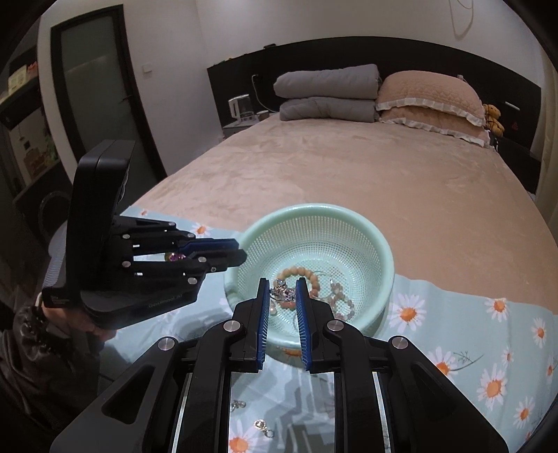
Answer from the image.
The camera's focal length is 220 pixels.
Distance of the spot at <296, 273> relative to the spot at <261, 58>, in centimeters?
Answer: About 187.6 cm
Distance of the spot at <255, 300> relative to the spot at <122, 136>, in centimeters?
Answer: About 189.4 cm
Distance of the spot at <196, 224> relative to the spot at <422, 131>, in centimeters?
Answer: About 111.0 cm
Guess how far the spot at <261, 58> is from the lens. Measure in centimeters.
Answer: About 137.6 cm
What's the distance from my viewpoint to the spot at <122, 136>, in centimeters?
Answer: About 127.4 cm
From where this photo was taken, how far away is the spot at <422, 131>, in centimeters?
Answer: About 82.8 cm
